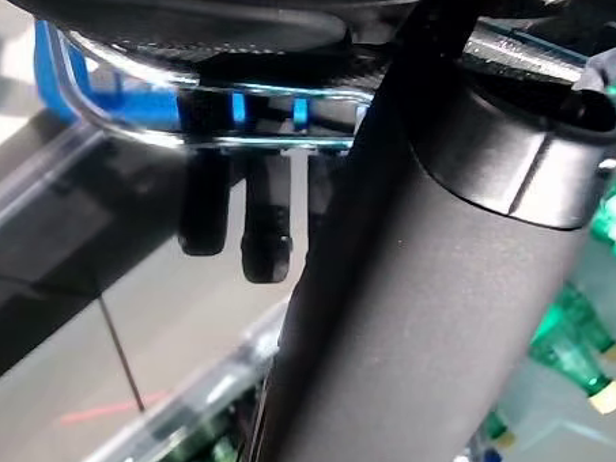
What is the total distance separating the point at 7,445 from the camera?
0.868 meters

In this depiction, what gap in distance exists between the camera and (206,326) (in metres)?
0.805

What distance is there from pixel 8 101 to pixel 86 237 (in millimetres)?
253

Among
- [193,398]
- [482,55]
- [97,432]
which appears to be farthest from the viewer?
[97,432]

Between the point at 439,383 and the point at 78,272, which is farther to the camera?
the point at 78,272

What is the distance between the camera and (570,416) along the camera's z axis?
61.4cm

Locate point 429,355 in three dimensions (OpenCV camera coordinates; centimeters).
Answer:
(2.1, 2.1, 7.6)

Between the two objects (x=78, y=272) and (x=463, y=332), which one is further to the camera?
(x=78, y=272)

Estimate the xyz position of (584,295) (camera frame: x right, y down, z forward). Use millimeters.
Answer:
(395, 92, 629)

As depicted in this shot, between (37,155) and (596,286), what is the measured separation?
873 millimetres

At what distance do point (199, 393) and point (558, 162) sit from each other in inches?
20.86

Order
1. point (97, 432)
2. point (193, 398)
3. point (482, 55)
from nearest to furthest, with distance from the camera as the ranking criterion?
point (482, 55) → point (193, 398) → point (97, 432)

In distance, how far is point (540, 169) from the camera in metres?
0.062

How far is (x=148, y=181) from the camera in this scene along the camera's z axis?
75.1 cm

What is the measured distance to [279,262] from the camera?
0.173m

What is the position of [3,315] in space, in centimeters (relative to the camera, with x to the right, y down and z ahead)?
(-55.4, 15.3, 81.6)

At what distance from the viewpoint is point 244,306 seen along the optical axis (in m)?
0.793

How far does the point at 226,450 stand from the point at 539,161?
71.3cm

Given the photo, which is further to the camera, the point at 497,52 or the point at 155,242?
the point at 155,242

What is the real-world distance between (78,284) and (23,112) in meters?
0.350

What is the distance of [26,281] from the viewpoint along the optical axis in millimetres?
783

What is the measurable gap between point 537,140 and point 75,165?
70.7 cm

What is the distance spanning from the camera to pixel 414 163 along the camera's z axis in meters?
0.066
